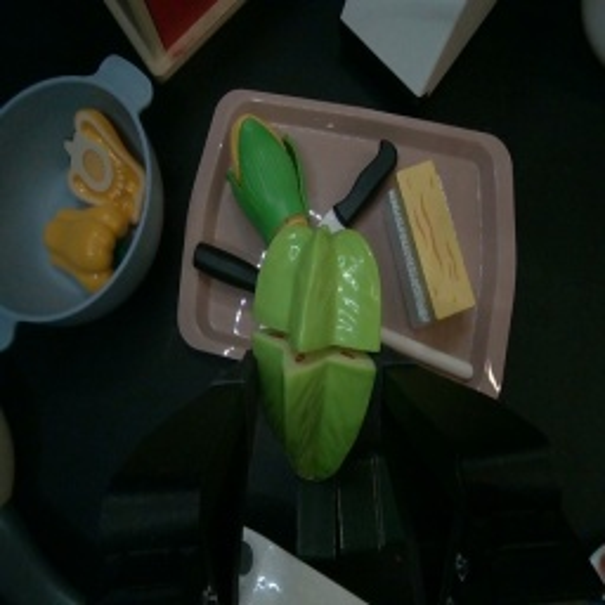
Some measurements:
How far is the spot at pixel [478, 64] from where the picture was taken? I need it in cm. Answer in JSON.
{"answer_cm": 26.3}
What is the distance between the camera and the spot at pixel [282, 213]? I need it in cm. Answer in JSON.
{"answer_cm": 21.1}
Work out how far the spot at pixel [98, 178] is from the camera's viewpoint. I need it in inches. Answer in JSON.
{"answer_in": 9.1}
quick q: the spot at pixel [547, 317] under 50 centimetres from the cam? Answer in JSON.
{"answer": true}
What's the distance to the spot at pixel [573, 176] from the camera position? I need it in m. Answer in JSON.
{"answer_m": 0.248}
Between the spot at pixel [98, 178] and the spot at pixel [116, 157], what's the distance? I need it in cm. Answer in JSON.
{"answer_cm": 1.7}
